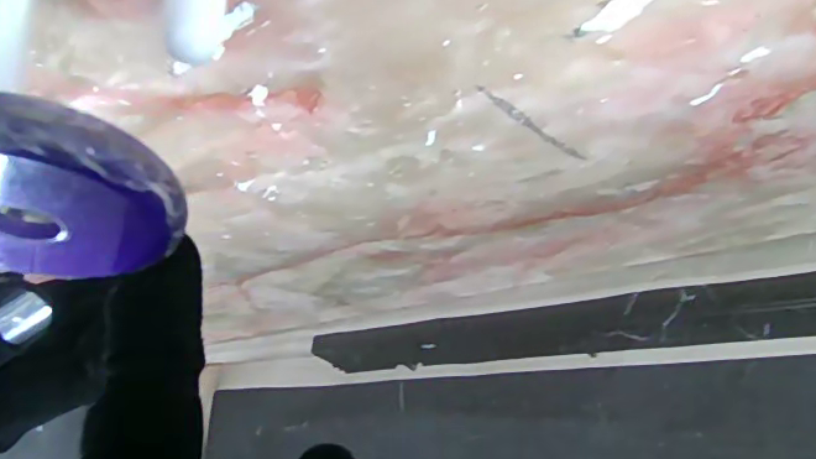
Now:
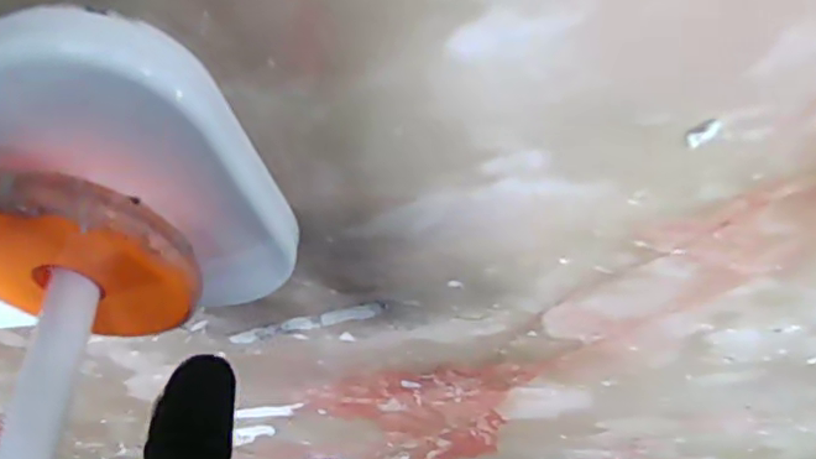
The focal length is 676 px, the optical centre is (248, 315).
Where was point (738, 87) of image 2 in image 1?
out of view
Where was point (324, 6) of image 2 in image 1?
out of view
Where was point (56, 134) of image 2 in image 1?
out of view
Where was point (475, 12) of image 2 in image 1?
out of view
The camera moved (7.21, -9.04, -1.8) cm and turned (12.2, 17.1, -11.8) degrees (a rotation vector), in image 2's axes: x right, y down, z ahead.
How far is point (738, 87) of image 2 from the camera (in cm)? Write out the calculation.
In image 1: out of view, so can't triangulate
Depth ≈ 10.5 cm
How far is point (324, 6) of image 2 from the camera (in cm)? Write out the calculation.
In image 1: out of view, so can't triangulate
Depth ≈ 10.0 cm
